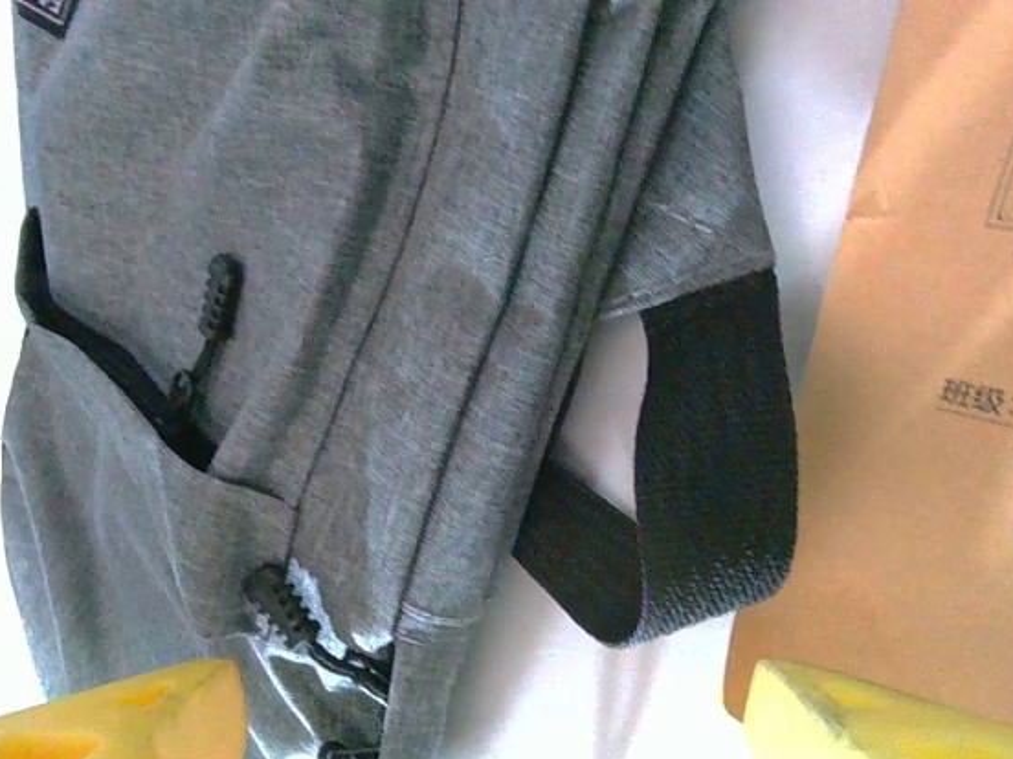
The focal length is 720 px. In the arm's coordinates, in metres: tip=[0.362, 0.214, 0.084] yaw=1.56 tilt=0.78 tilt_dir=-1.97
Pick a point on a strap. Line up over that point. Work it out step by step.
Strap: pixel (707, 545)
Going straight down, the gripper lands at: (649, 607)
Offset right in the picture: about 0.007 m
Offset up in the picture: about 0.011 m
Picture right, in the arm's axes = (cos(yaw), sin(yaw)) = (cos(1.56), sin(1.56)) = (0.011, 1.000)
Picture up, in the arm's axes = (-sin(yaw), cos(yaw)) = (-1.000, 0.011)
Move = offset right * picture right + offset up * picture up = 0.007 * (0.011, 1.000) + 0.011 * (-1.000, 0.011) = (-0.011, 0.007) m
New position = tip + move = (0.362, 0.214) + (-0.011, 0.007) = (0.351, 0.221) m
Distance to move = sqrt((-0.011)^2 + 0.007^2) = 0.013 m
Lined up already (within 0.02 m)? 0.013 < 0.02, so yes
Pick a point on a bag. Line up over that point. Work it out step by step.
Bag: pixel (333, 237)
Going straight down, the gripper lands at: (649, 607)
Offset right in the picture: about -0.072 m
Offset up in the picture: about 0.063 m
Picture right, in the arm's axes = (cos(yaw), sin(yaw)) = (cos(1.56), sin(1.56)) = (0.011, 1.000)
Picture up, in the arm's axes = (-sin(yaw), cos(yaw)) = (-1.000, 0.011)
Move = offset right * picture right + offset up * picture up = -0.072 * (0.011, 1.000) + 0.063 * (-1.000, 0.011) = (-0.064, -0.071) m
New position = tip + move = (0.362, 0.214) + (-0.064, -0.071) = (0.298, 0.143) m
Distance to move = sqrt((-0.064)^2 + (-0.071)^2) = 0.096 m
Lined up already (within 0.02 m)? 0.096 >= 0.02, so no
